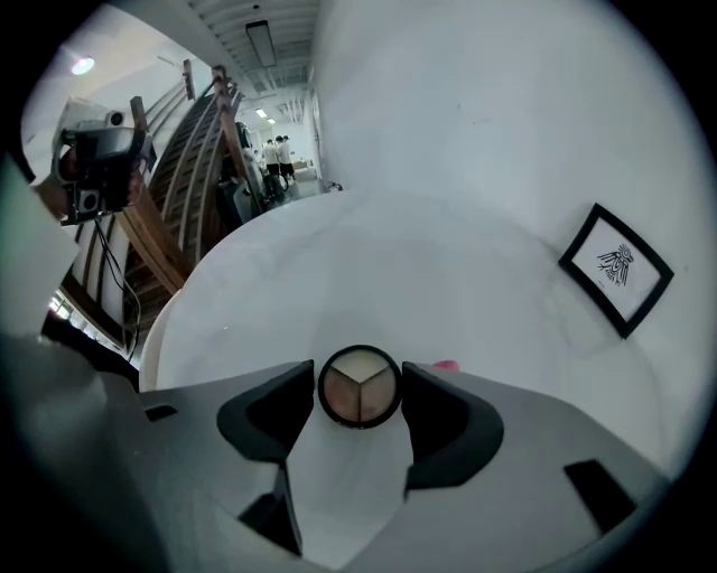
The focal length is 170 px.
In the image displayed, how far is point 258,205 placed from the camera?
221.3 cm

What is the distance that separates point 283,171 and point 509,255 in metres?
5.386

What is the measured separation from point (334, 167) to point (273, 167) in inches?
133.70

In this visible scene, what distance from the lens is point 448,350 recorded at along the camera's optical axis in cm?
11.3

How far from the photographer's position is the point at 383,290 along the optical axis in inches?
6.32

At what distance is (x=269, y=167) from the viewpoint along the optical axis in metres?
3.725

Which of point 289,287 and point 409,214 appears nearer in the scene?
point 289,287

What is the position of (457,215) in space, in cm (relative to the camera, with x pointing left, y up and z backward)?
(-18.0, 12.5, -27.1)

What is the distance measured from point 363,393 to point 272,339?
0.298 ft

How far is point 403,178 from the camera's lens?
57.7cm

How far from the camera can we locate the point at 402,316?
139 mm

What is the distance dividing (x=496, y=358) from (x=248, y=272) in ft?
0.908

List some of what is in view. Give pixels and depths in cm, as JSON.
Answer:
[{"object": "round makeup compact", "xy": [359, 388], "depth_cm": 8.2}]

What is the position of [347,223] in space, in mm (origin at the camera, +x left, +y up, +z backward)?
(18, 99, -267)

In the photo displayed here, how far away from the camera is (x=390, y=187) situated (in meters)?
0.699

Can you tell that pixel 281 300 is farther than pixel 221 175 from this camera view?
No

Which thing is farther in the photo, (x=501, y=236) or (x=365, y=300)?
(x=501, y=236)

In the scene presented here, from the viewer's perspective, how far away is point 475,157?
27.7 centimetres
